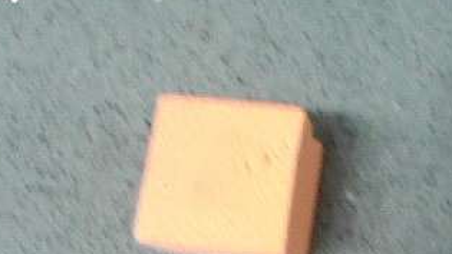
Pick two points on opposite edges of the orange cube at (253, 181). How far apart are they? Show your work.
Actual size: about 7.5 cm
Edges: (146, 169), (317, 189)
Size in pixels = sqrt((317 - 146)^2 + (189 - 169)^2) = 172 px
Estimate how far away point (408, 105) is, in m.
0.333
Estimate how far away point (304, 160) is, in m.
0.286
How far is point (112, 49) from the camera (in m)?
0.354
